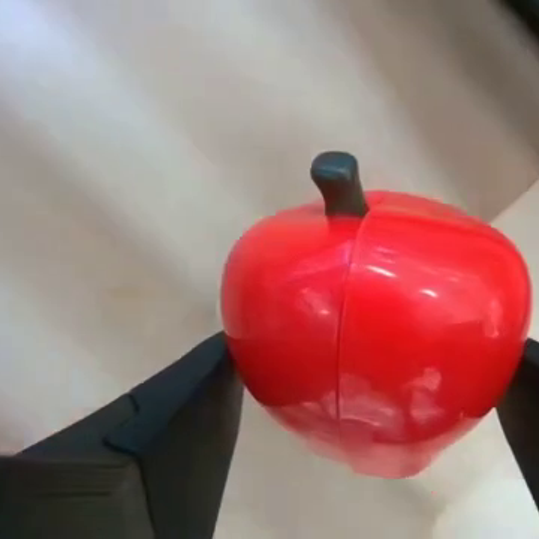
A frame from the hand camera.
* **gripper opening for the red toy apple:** 2.2 inches.
